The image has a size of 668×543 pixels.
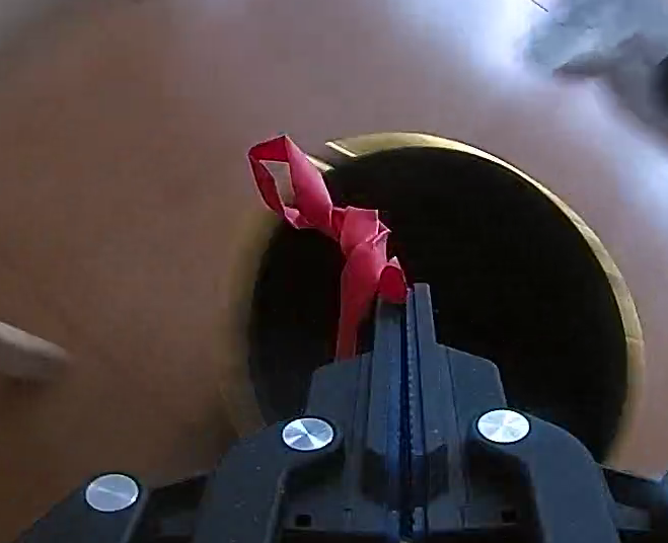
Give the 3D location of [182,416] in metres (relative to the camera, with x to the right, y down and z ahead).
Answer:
(-0.129, 0.127, 0.517)

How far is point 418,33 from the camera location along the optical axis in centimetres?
77.7

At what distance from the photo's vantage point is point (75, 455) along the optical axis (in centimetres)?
47.7

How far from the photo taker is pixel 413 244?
46.9 centimetres

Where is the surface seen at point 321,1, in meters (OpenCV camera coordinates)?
(-0.020, -0.346, 0.754)

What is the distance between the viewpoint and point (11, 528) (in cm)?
43.6

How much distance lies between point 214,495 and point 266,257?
0.251 m

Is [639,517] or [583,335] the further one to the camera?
[583,335]

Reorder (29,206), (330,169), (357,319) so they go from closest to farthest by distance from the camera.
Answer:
(357,319)
(330,169)
(29,206)

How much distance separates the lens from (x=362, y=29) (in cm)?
75.4

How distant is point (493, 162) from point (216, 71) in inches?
15.67

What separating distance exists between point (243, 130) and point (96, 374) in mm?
297

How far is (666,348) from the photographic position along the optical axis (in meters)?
0.680

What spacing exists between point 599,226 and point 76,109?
24.56 inches

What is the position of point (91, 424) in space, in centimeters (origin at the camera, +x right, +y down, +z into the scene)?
(-20.4, 13.5, 49.1)

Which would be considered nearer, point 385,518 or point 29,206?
point 385,518

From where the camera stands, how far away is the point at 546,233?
0.405m

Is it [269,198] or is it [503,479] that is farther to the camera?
[269,198]

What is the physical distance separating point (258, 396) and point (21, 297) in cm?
32.6

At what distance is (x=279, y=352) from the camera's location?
32.6 centimetres

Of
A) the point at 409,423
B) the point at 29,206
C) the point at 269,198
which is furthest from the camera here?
the point at 29,206

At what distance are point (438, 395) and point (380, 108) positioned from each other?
25.55 inches

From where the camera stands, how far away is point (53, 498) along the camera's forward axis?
45.7 centimetres
